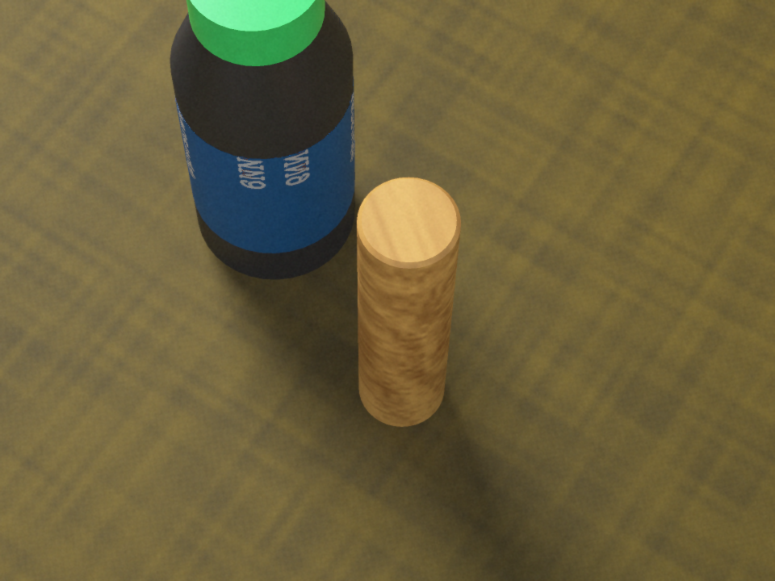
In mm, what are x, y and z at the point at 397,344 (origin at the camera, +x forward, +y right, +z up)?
(388, 2, -12)

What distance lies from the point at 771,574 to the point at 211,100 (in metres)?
0.176

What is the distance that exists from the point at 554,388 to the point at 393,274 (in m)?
0.094

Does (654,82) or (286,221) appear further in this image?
(654,82)

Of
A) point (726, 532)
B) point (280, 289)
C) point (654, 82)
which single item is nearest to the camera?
point (726, 532)

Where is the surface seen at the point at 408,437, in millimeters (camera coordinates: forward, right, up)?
(431, 5, -37)

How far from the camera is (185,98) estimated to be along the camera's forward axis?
1.279 ft

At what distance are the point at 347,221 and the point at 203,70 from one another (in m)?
0.080

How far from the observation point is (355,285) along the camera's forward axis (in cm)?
45.0

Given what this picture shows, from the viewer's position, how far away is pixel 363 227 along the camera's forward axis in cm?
35.7

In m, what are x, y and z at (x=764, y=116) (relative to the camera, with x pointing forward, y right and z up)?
(0.475, 0.104, 0.048)

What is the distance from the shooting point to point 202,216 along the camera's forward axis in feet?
1.444

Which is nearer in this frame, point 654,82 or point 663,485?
point 663,485

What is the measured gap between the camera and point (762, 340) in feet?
1.458

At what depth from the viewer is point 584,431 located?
0.432m

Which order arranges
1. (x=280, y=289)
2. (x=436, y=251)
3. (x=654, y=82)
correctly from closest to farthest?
1. (x=436, y=251)
2. (x=280, y=289)
3. (x=654, y=82)

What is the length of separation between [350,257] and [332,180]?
4.0cm

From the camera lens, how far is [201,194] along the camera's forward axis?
427mm

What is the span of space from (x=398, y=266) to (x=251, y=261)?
96mm

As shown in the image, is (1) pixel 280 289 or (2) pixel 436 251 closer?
(2) pixel 436 251

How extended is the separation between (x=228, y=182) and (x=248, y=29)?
0.057m

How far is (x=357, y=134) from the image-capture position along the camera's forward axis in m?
0.471

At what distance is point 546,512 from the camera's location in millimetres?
423
